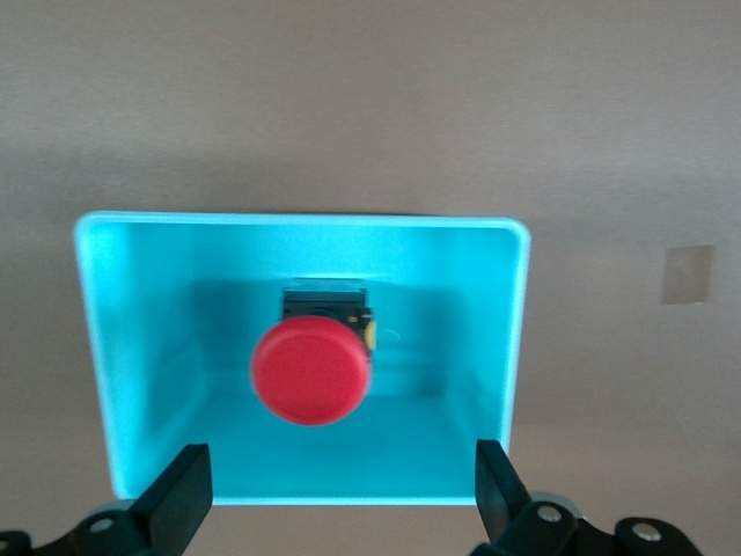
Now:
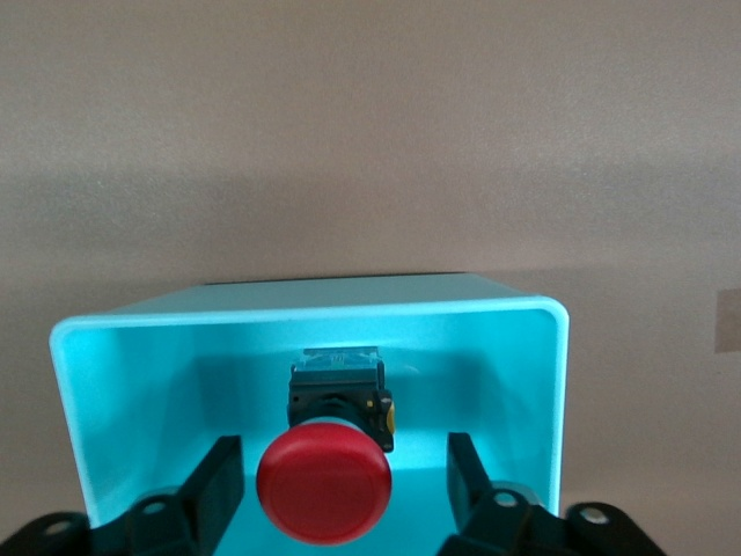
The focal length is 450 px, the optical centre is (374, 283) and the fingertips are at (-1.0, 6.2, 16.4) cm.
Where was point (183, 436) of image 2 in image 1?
[181, 345]
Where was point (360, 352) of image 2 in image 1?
[346, 282]
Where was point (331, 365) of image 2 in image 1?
[320, 288]
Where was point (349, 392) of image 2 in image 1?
[334, 306]
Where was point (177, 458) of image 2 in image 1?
[175, 357]
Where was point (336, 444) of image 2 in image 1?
[322, 334]
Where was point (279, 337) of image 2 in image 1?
[273, 264]
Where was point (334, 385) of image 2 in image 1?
[321, 301]
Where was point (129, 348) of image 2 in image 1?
[140, 248]
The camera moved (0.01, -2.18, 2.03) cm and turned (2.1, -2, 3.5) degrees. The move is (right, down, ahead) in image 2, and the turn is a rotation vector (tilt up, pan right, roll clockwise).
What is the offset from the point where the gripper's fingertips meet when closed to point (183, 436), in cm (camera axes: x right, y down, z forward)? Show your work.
Match in image 1: (181, 345)
Lens distortion: small
Without the rotation = (181, 345) rotated by (-2.1, 2, -3.5) degrees = (203, 372)
Disparity in y = 372 − 436 = -64 px
Pixels from centre = 372 − 283 = 89 px
Depth = (focal length × move down − pixels from centre × move ahead) / disparity = (450 × (-2.18) − 89 × 2.03) / (-64) = (-981 − 180.67) / (-64) = -1161.67 / (-64) = 18.2 cm
Right of the camera = (x − centre x) × depth / focal length = (183 − 374) × 18.2 / 450 = -7.7 cm
Down from the camera = (y − centre y) × depth / focal length = (436 − 283) × 18.2 / 450 = 6.2 cm
Offset = (right, down, depth) − fingertips = (-7.7, 6.2, 18.2) − (-1.0, 6.2, 16.4) = (-6.7, 0.0, 1.8) cm
Between the fingers? no
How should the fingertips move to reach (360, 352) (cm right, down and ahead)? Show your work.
Match in image 1: (346, 282)
Lens distortion: small
Without the rotation = (346, 282) rotated by (-2.1, 2, -3.5) degrees = (362, 300)
Disparity in y = 300 − 352 = -52 px
Pixels from centre = 300 − 283 = 17 px
Depth = (focal length × move down − pixels from centre × move ahead) / disparity = (450 × (-2.18) − 17 × 2.03) / (-52) = (-981 − 34.51) / (-52) = -1015.51 / (-52) = 19.5 cm
Right of the camera = (x − centre x) × depth / focal length = (360 − 374) × 19.5 / 450 = -0.6 cm
Down from the camera = (y − centre y) × depth / focal length = (352 − 283) × 19.5 / 450 = 3.0 cm
Offset = (right, down, depth) − fingertips = (-0.6, 3.0, 19.5) − (-1.0, 6.2, 16.4) = (0.4, -3.2, 3.1) cm
Between the fingers? no
